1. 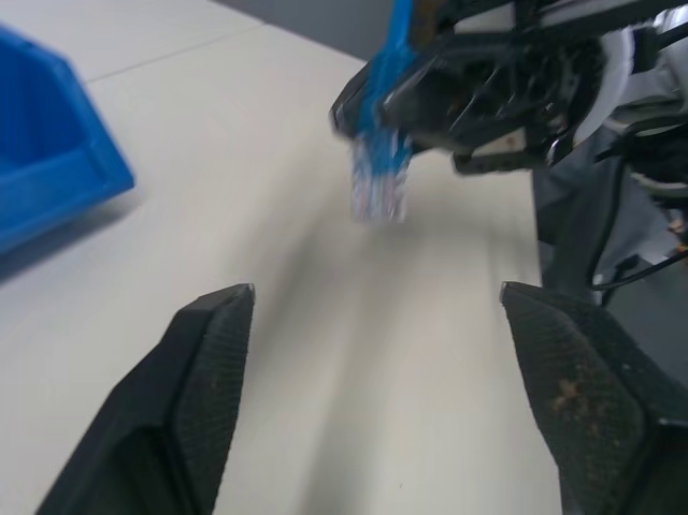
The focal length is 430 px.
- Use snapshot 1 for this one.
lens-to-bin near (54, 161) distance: 19.8cm.
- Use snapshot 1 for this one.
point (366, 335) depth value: 23.6cm.
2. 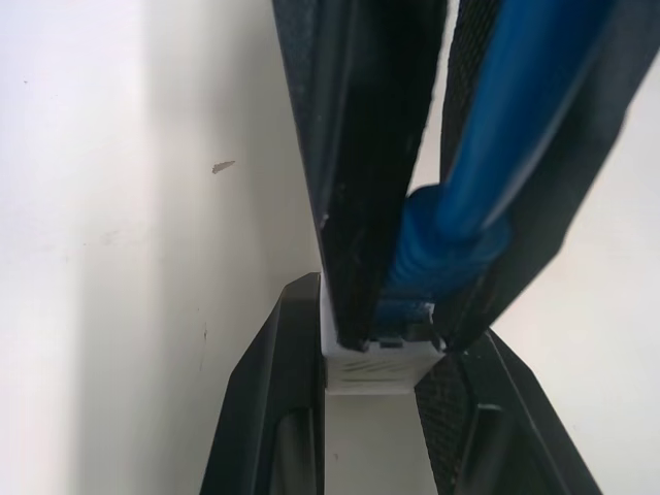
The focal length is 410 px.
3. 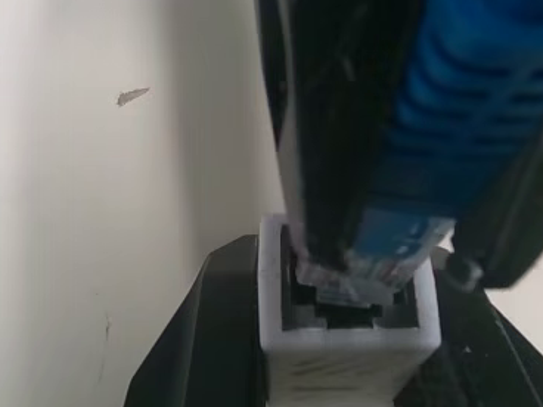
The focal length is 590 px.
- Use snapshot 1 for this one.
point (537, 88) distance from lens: 12.7cm.
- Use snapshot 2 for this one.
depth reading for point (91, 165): 12.2cm.
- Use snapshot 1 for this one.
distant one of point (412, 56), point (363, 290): Point (363, 290).
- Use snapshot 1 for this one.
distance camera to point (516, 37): 12.0cm.
